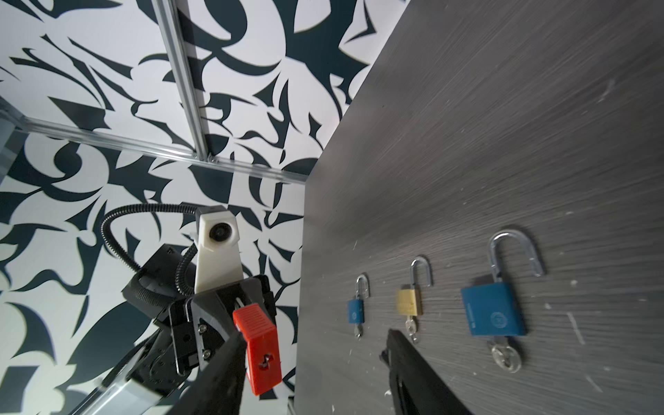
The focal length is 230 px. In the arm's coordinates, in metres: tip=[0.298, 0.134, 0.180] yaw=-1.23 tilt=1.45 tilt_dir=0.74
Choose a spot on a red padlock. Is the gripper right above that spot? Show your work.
Red padlock: pixel (258, 344)
Spot straight below the gripper: (590, 361)
Error right in the picture ≈ -0.070 m
Error up in the picture ≈ 0.012 m
Picture right, in the arm's axes = (cos(yaw), sin(yaw)) = (cos(-1.23), sin(-1.23)) = (0.334, -0.942)
Picture up, in the arm's axes = (-sin(yaw), cos(yaw)) = (0.942, 0.334)
Move = error right × picture right + error up × picture up = -0.070 × (0.334, -0.942) + 0.012 × (0.942, 0.334) = (-0.012, 0.070) m
Goal = tip + move = (0.298, 0.134) + (-0.012, 0.070) = (0.286, 0.204) m
Distance to move = √((-0.012)² + 0.070²) = 0.071 m
Lined up (within 0.02 m)? 0.071 ≥ 0.02, so no
